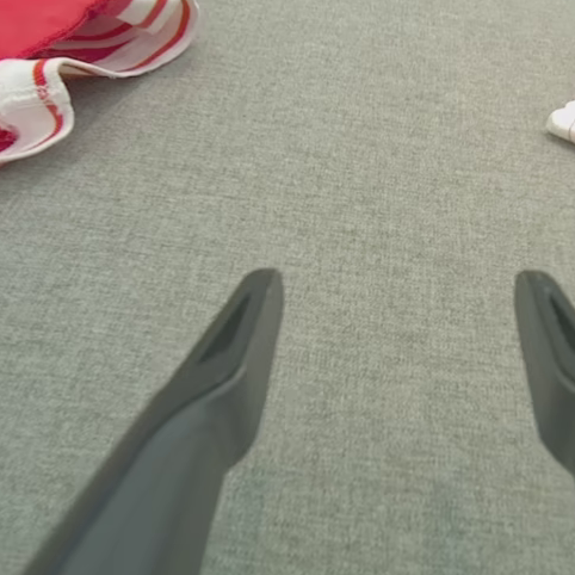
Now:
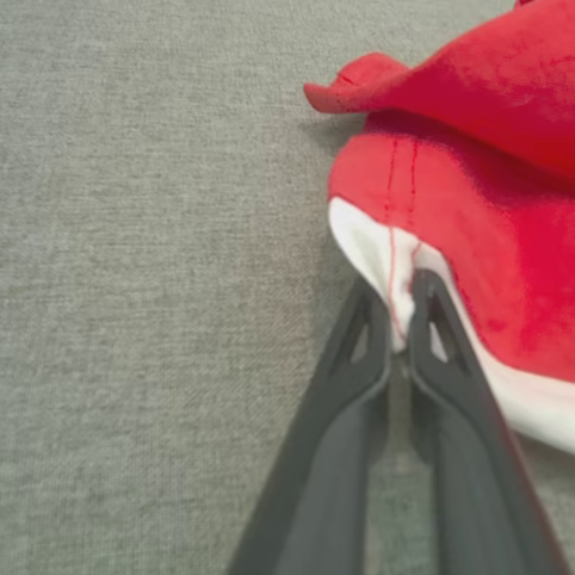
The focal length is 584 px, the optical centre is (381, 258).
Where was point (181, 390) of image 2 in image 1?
[526, 165]
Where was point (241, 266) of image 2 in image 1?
[548, 125]
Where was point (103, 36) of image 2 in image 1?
[453, 11]
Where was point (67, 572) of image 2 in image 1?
[486, 211]
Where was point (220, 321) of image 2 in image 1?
[540, 144]
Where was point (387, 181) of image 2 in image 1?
out of view
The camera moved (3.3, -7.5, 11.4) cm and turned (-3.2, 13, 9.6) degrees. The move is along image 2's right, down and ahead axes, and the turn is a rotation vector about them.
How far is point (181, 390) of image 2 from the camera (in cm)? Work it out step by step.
Same point in image 1: (526, 165)
Lens distortion: small
Without the rotation = (526, 165) rotated by (3.2, -13, -9.6) degrees = (372, 123)
Parallax in y = 123 - 390 = -267 px
Pixels from centre = 123 - 258 = -135 px
Depth = (focal length * move down - pixels from centre * move ahead) / parallax = (584 * (-7.5) - (-135) * 11.4) / (-267) = (-4380 - (-1539)) / (-267) = -2841 / (-267) = 10.6 cm
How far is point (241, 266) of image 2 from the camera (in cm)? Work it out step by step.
Same point in image 1: (548, 125)
Lens distortion: small
Without the rotation = (548, 125) rotated by (3.2, -13, -9.6) degrees = (387, 81)
Parallax in y = 81 - 266 = -185 px
Pixels from centre = 81 - 258 = -177 px
Depth = (focal length * move down - pixels from centre * move ahead) / parallax = (584 * (-7.5) - (-177) * 11.4) / (-185) = (-4380 - (-2017.8)) / (-185) = -2362.2 / (-185) = 12.8 cm
